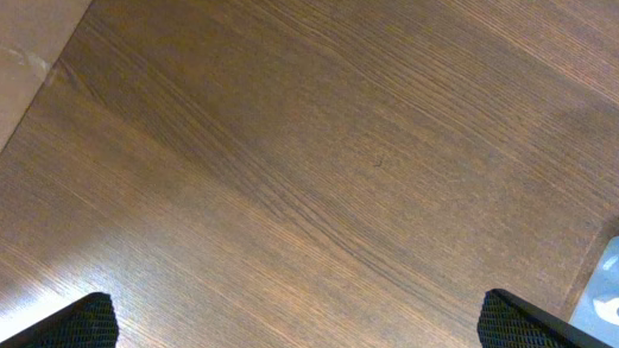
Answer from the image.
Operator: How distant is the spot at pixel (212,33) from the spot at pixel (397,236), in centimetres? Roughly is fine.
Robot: I get 29 cm.
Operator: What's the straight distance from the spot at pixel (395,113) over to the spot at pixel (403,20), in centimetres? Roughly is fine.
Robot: approx 10 cm
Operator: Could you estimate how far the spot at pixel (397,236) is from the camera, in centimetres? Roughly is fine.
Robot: I'd say 39 cm.
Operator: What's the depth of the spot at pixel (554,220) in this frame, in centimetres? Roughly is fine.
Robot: Roughly 39 cm from the viewpoint.
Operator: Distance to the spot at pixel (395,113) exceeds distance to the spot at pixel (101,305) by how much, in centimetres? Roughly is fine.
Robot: Close to 31 cm.
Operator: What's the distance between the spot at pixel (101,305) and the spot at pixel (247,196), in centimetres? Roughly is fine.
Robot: Close to 32 cm.
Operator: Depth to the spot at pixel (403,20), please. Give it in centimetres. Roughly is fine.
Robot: Around 40 cm.
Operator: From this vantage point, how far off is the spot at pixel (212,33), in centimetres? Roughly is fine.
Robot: 41 cm from the camera.
